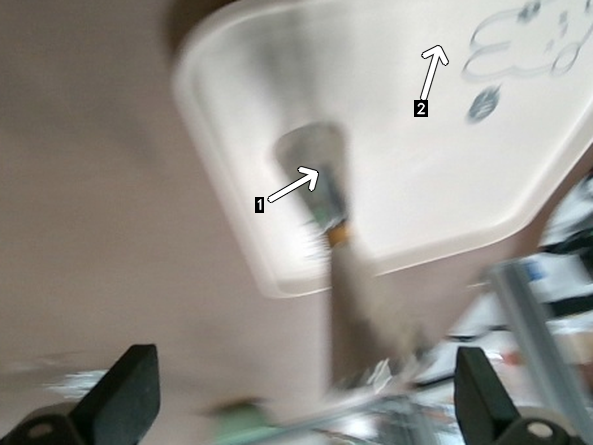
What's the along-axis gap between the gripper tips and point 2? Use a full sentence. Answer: Point 2 lies ahead of the gripper tips, along the gripper axis, by 5.7 centimetres.
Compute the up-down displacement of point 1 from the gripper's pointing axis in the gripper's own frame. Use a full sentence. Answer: Aligning the fingers with point 1, as seen in the wrist camera, takes a vertical move of 6.1 centimetres up.
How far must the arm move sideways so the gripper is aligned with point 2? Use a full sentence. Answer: The left/right displacement of point 2 relative to the tool tip is 5.2 centimetres to the right.
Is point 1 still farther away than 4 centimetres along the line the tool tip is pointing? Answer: Yes
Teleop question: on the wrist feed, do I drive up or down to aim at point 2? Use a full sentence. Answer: To be aimed dead at point 2, I should move in my camera view up.
